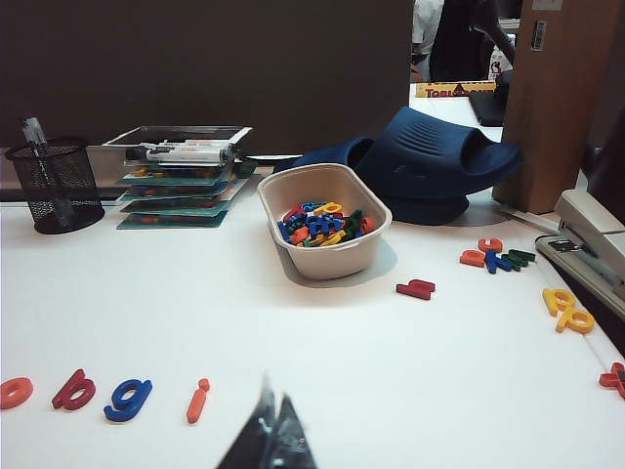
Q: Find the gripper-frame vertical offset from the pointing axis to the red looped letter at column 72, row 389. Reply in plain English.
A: The gripper's vertical error to the red looped letter at column 72, row 389, expressed in its own frame, is 17.7 cm down.
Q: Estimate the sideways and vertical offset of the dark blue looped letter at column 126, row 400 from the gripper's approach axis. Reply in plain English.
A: Aligning the claw with the dark blue looped letter at column 126, row 400 in the gripper's own frame takes 12.4 cm left and 17.2 cm down.
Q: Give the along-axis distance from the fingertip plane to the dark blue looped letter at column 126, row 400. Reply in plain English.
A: The forward distance from the fingertips along the gripper's axis to the dark blue looped letter at column 126, row 400 is 13.4 cm.
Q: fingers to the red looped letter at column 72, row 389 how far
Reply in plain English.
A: The separation between the fingertips and the red looped letter at column 72, row 389 measures 28.4 cm.
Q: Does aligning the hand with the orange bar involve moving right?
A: No
